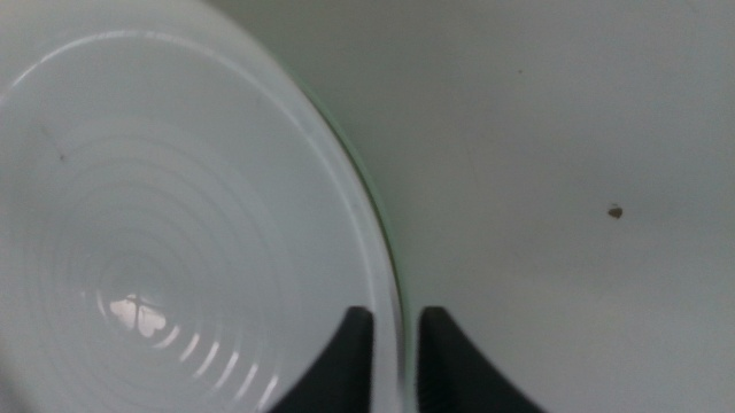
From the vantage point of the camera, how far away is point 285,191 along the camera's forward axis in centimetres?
14.4

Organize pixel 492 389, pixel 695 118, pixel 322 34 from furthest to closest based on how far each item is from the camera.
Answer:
pixel 322 34
pixel 695 118
pixel 492 389

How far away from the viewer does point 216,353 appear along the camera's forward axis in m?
0.160

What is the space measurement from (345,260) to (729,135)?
97 mm

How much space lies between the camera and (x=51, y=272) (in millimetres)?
175

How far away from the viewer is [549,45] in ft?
0.419

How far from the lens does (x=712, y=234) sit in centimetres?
12.2

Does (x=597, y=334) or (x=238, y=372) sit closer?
(x=597, y=334)

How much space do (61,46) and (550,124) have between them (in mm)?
147

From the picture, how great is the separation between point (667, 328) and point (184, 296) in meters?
0.134

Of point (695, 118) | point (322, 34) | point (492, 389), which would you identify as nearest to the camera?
point (492, 389)

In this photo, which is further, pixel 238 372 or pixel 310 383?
pixel 238 372

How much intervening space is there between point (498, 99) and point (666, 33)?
0.039 m

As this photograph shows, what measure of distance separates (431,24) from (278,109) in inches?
1.80

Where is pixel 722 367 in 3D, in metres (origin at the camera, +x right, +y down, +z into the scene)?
(0.088, 0.038, 0.125)

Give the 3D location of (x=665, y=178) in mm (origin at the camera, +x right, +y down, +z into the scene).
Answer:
(73, -7, 124)

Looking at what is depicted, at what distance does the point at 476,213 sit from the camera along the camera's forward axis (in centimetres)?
13.8

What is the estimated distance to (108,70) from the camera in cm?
15.7

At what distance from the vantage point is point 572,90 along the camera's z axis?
127 millimetres

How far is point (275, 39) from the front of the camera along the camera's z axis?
0.476 ft

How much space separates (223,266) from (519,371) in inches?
3.51

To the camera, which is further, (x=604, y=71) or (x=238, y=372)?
(x=238, y=372)

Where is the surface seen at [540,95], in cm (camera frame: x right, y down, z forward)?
(4.5, -2.8, 13.0)
